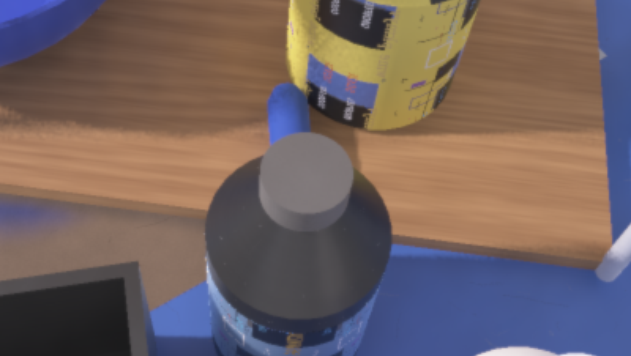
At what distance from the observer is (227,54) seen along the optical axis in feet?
1.548

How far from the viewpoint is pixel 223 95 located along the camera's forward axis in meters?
0.459

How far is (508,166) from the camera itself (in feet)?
1.480

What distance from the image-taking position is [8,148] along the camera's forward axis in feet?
1.427

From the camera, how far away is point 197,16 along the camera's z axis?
483 mm
